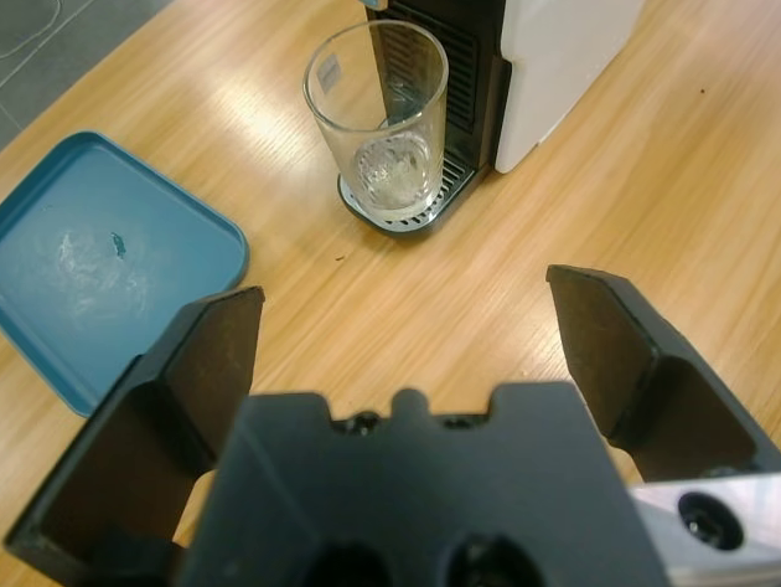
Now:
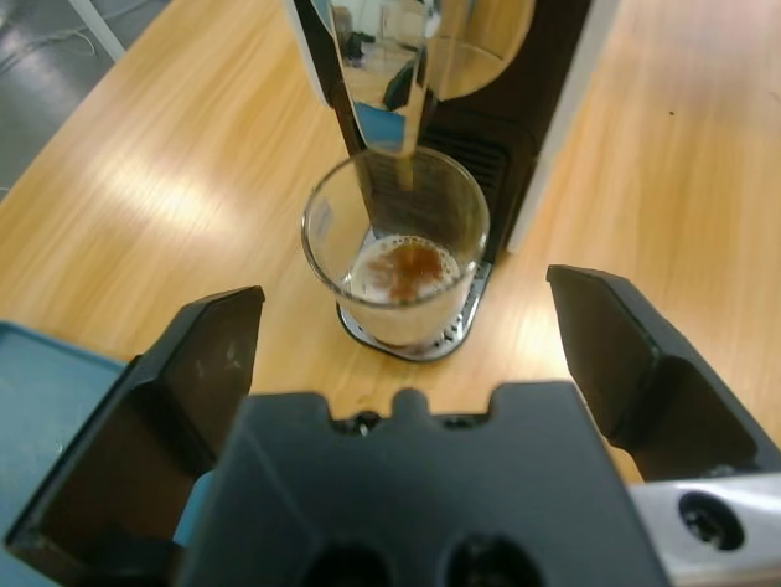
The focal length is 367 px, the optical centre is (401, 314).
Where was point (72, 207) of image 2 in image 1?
[166, 63]
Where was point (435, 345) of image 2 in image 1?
[404, 222]
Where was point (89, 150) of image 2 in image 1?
[191, 21]
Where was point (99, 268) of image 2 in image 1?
[173, 113]
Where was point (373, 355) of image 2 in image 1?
[358, 228]
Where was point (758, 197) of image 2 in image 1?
[755, 184]
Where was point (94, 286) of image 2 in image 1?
[166, 125]
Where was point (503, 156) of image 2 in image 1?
[474, 44]
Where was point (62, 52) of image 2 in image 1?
out of view
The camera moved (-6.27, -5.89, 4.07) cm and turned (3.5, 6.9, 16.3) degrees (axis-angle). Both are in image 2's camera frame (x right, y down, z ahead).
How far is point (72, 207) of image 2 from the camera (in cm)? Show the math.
Same point in image 1: (166, 63)
Lens distortion: small
With the camera's turn undone = (166, 63) rotated by (-3.5, -6.9, -16.3) degrees = (44, 157)
Parallax in y = 157 - 207 = -50 px
Pixels from centre = 157 - 314 = -157 px
Depth = (focal length * move down - pixels from centre * move ahead) / parallax = (367 * (-5.89) - (-157) * 4.07) / (-50) = (-2161.63 - (-638.99)) / (-50) = -1522.64 / (-50) = 30.5 cm
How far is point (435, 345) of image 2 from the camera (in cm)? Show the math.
Same point in image 1: (404, 222)
Lens distortion: small
With the camera's turn undone = (404, 222) rotated by (-3.5, -6.9, -16.3) degrees = (338, 253)
Parallax in x = 338 - 435 = -97 px
Pixels from centre = 338 - 401 = -63 px
Depth = (focal length * move right - pixels from centre * move ahead) / parallax = (367 * (-6.27) - (-63) * 4.07) / (-97) = (-2301.09 - (-256.41)) / (-97) = -2044.68 / (-97) = 21.1 cm
